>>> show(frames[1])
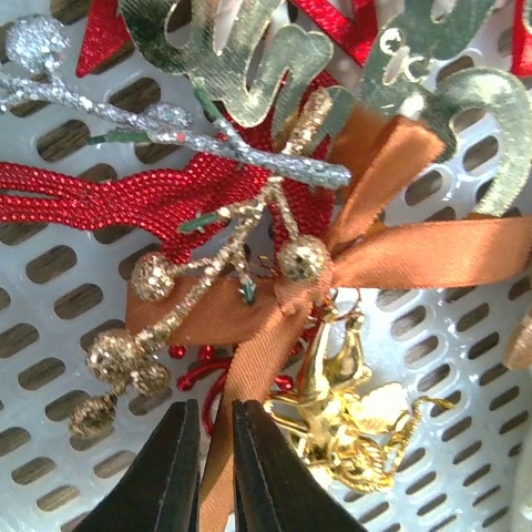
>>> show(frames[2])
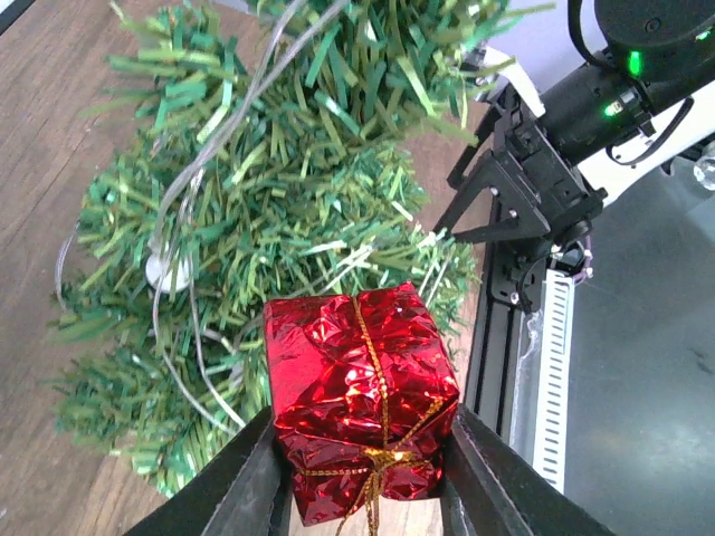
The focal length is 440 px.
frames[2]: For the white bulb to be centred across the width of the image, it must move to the right.
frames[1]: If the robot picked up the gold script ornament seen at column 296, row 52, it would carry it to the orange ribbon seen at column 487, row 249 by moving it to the right in the frame.
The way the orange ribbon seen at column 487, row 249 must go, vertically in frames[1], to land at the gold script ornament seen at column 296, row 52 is up.
